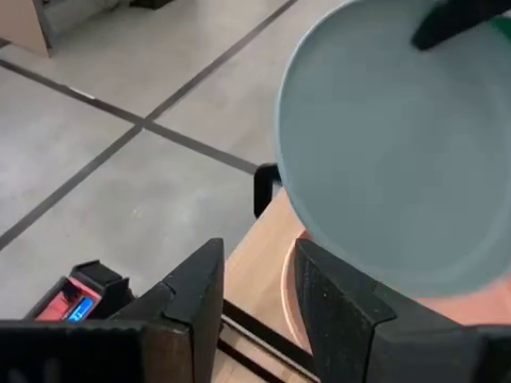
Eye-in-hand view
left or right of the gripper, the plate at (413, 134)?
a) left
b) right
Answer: b
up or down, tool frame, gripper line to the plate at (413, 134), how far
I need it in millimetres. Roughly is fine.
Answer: 16 mm up.
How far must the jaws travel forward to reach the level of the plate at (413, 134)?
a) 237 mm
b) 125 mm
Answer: b
